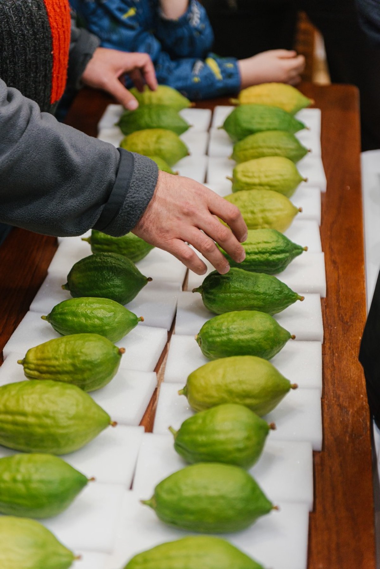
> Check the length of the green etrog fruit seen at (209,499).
~126 mm
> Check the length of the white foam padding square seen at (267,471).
~191 mm
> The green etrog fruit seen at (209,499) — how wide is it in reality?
~70 mm
